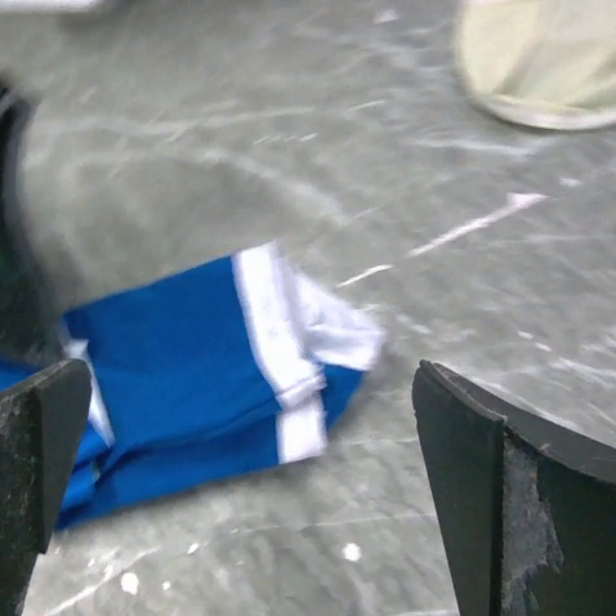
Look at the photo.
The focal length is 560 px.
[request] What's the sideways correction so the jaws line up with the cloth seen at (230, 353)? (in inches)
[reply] left: 0.5 in
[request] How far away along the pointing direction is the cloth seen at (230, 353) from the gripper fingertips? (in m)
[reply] 0.064 m
